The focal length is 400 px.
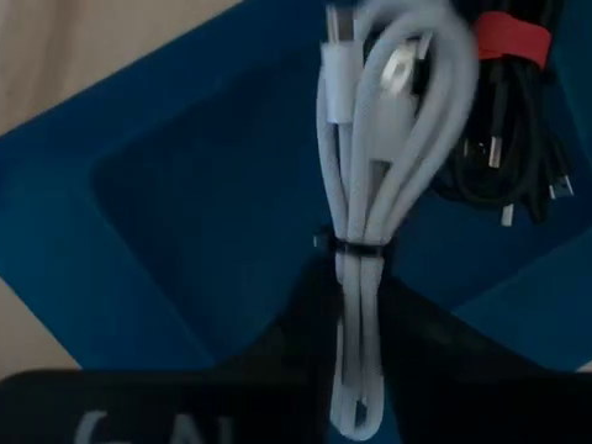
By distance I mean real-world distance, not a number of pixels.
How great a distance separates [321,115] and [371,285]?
0.04 m

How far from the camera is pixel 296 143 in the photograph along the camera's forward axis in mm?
195

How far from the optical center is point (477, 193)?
0.536 ft

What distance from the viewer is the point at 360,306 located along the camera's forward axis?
0.10 meters

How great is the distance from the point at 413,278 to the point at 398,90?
148 millimetres

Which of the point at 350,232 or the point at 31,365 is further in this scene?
the point at 31,365

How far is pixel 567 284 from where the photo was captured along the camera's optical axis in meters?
0.20

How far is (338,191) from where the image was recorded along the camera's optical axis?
0.319 feet

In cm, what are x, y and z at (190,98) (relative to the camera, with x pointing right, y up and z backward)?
(-4.7, 5.5, -18.2)

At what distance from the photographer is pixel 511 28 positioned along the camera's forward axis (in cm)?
15.0

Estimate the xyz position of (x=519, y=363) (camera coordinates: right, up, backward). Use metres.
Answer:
(0.035, -0.022, -0.060)

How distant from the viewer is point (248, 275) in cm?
20.8

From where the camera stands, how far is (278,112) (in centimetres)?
19.0

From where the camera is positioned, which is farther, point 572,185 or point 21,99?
point 572,185

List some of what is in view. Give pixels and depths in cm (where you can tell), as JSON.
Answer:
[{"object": "short stretch", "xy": [355, 313], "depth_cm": 9.5}, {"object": "black tie", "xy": [350, 247]}, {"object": "red band", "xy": [507, 35]}]

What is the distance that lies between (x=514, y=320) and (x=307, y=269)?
0.368 ft
